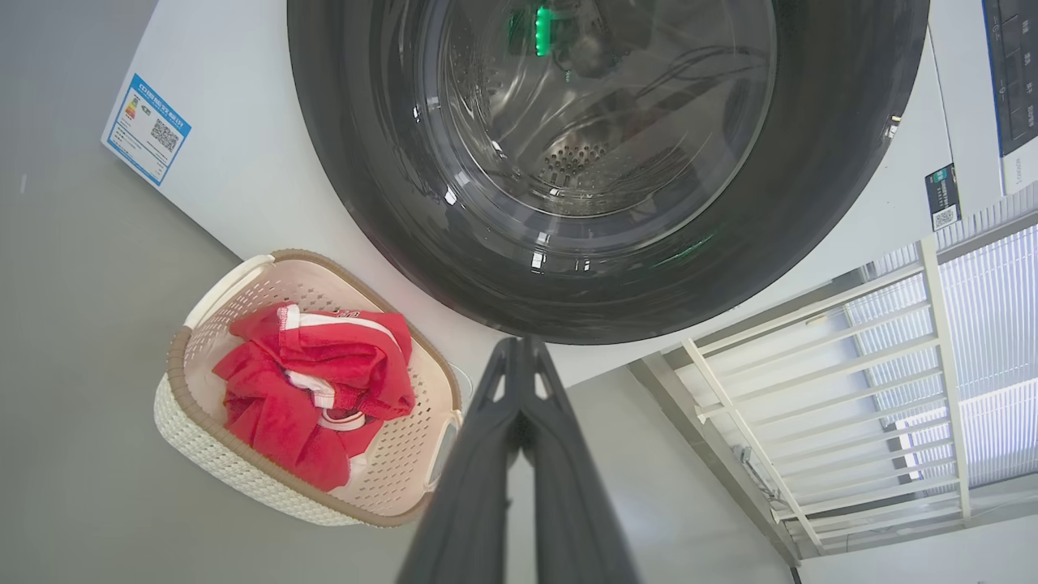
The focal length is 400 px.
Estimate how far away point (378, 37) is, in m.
0.306
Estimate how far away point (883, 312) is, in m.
1.436
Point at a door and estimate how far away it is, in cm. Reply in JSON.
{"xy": [812, 203], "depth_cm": 32.5}
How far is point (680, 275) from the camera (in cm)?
39.9
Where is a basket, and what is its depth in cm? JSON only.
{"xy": [243, 479], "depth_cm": 35.1}
